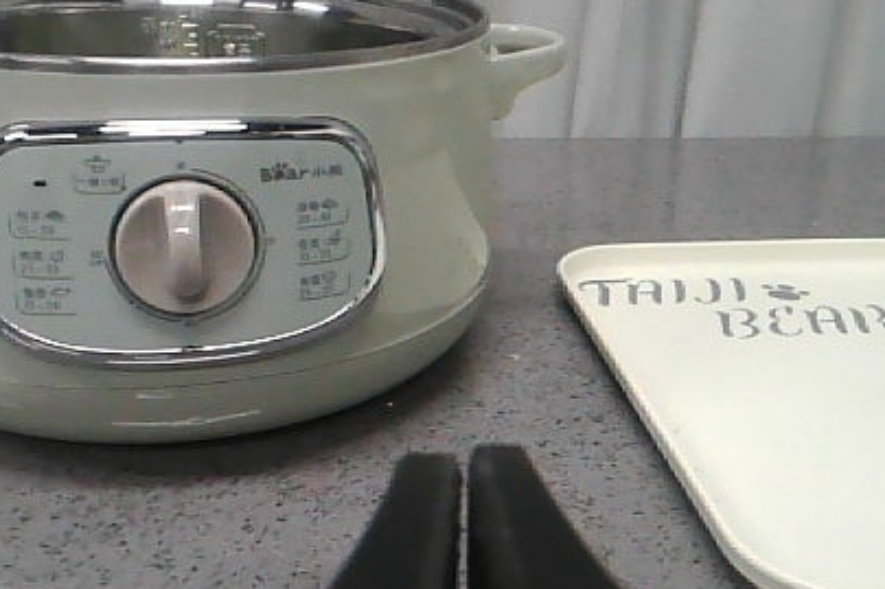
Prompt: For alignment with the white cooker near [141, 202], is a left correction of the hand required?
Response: yes

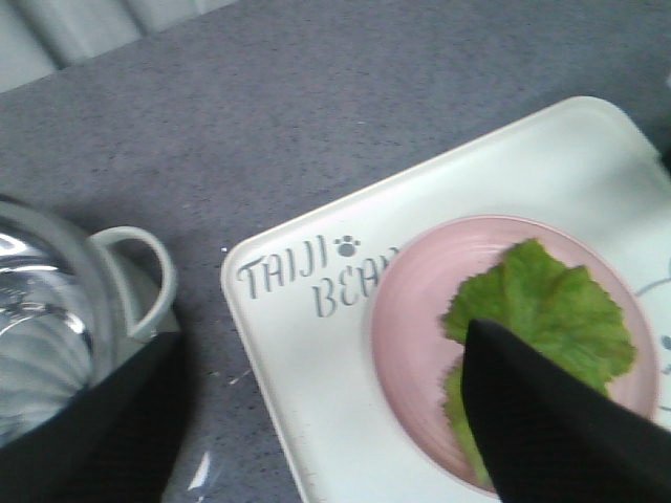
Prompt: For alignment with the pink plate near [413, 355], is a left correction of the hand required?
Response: no

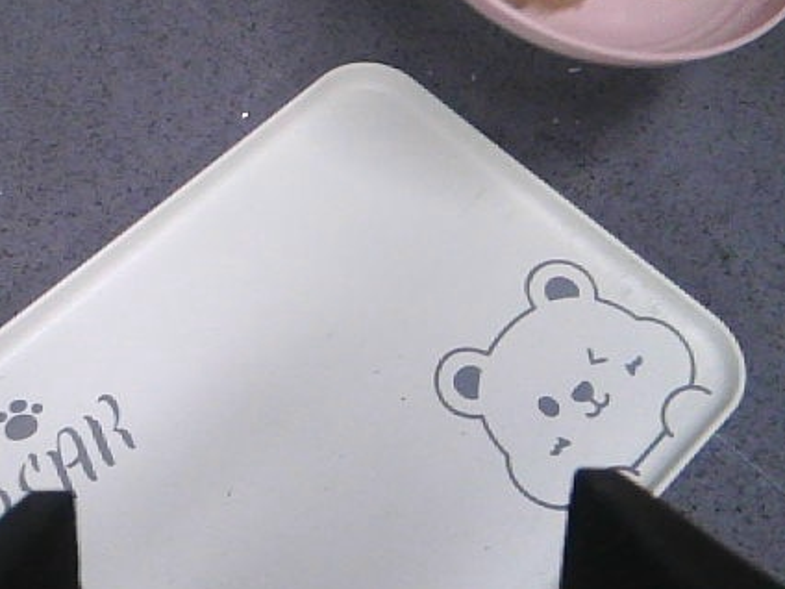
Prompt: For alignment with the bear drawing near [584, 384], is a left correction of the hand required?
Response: no

